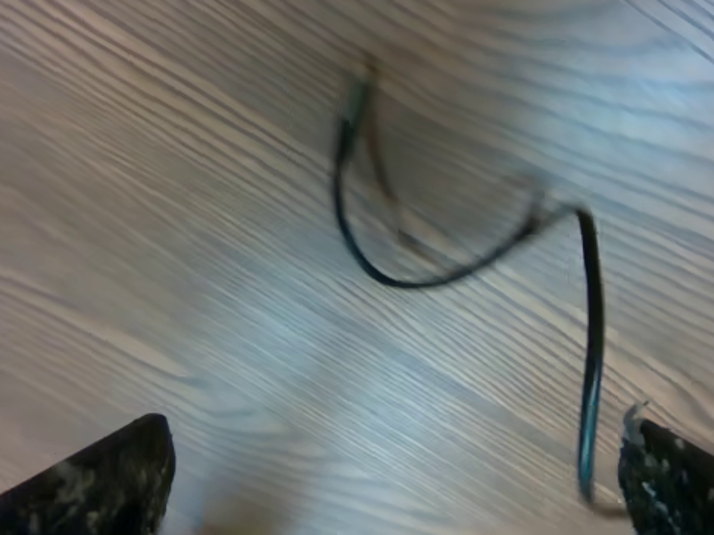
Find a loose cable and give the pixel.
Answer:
[592, 342]

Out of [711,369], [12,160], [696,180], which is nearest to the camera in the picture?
[696,180]

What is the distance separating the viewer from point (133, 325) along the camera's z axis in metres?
0.307

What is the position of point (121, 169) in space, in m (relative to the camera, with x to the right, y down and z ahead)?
(-0.123, -0.051, 0.270)

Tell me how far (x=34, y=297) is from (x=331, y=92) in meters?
0.226

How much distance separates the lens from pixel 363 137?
234 millimetres

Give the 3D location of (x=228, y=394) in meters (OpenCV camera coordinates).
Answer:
(-0.078, 0.078, 0.312)

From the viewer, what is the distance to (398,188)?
239 mm

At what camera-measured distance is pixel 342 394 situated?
293mm

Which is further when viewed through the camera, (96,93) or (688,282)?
(96,93)

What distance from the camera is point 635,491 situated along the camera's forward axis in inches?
3.34

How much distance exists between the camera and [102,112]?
0.850ft

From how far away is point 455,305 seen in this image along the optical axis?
256 millimetres

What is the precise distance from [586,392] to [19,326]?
1.128ft

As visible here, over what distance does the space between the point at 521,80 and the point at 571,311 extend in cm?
11.5

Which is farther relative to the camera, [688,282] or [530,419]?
[530,419]

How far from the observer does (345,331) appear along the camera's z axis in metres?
0.276

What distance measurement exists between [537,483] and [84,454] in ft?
0.909
